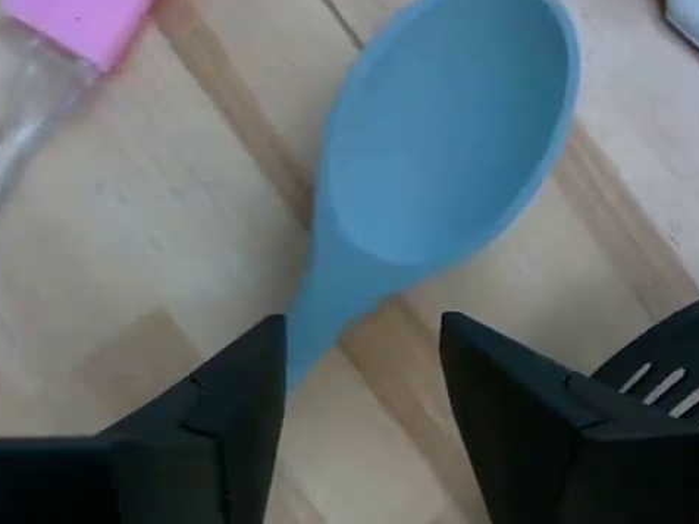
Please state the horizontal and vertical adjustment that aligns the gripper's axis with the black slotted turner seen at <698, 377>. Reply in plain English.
The planar move that aligns the end effector with the black slotted turner seen at <698, 377> is 7.9 cm right and 1.2 cm down.
